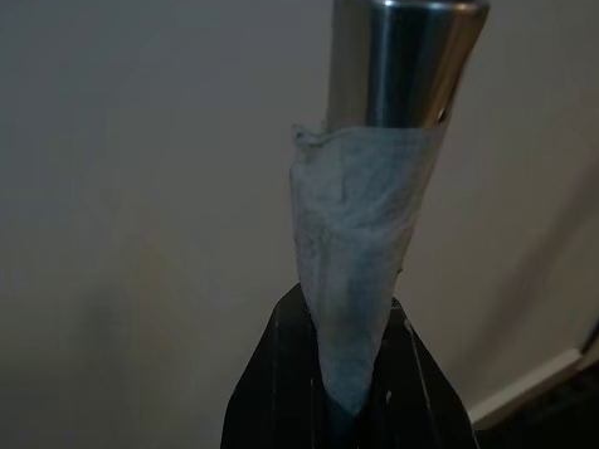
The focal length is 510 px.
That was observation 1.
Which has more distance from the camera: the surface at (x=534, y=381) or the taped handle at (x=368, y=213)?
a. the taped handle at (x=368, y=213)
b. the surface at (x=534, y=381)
b
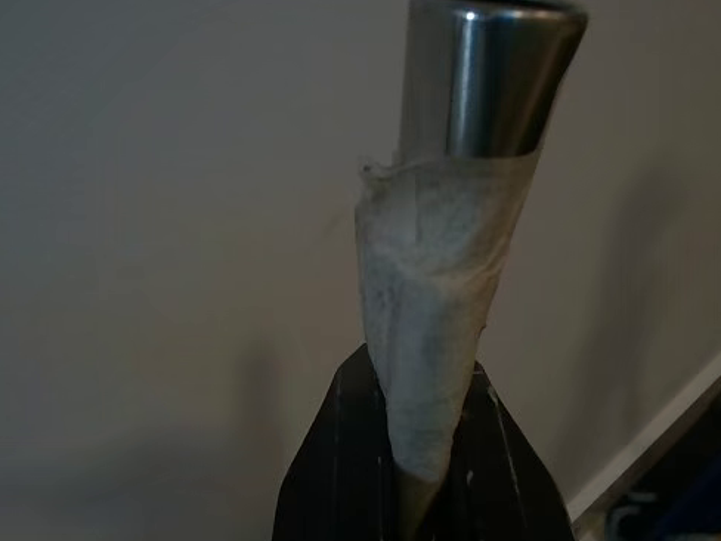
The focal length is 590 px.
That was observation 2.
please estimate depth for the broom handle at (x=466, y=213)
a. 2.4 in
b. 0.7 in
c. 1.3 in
a
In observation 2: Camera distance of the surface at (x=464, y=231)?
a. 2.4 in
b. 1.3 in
a
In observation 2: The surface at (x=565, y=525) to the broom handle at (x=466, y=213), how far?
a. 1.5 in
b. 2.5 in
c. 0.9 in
a
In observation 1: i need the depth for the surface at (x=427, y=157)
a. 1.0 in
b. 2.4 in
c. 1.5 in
b
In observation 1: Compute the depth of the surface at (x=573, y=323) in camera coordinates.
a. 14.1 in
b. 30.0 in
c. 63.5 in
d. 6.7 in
b
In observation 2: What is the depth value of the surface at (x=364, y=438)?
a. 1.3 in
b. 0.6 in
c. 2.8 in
c
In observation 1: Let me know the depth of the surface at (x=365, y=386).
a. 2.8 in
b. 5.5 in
a
